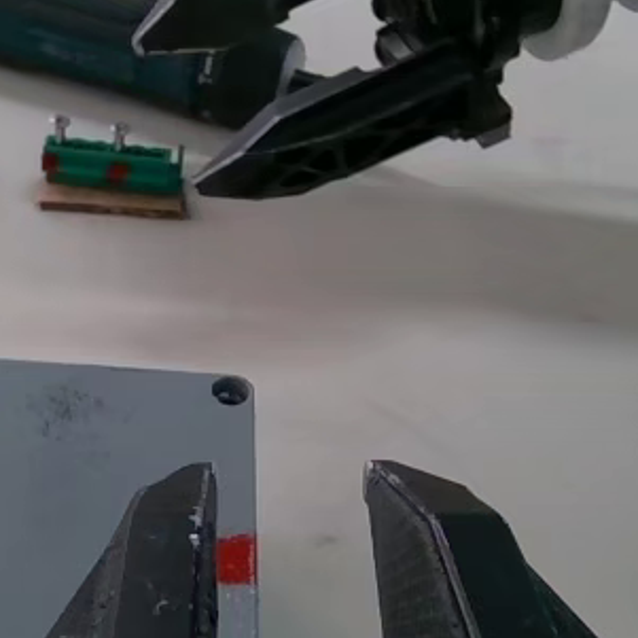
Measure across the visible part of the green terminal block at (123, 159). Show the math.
True size ≈ 4.6 cm
Endpoints: (42, 148), (181, 168)
Apparent size = sqrt((181 - 42)^2 + (168 - 148)^2) = 140 px
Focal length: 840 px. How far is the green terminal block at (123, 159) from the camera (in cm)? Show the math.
Depth = focal length * true size / apparent size = 840 * 4.6 / 140 = 27.6 cm
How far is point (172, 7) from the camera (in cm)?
25.9
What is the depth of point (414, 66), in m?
0.211
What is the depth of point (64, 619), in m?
0.072
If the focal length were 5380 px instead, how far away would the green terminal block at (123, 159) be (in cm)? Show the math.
Depth = focal length * true size / apparent size = 5380 * 4.6 / 140 = 176.8 cm
